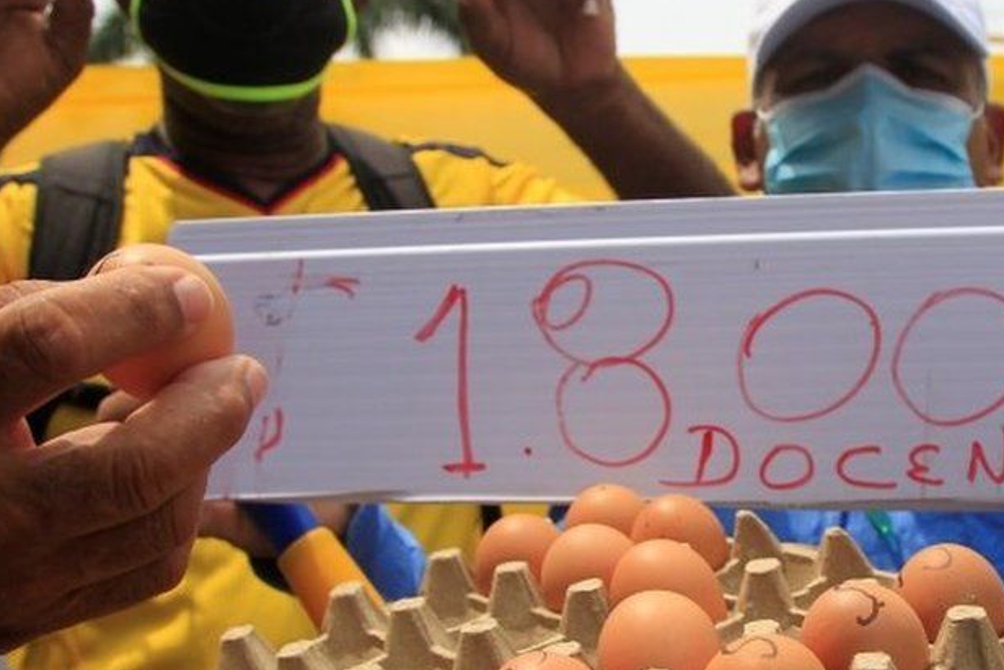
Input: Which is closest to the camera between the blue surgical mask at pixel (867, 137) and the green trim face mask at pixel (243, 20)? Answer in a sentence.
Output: That's the blue surgical mask.
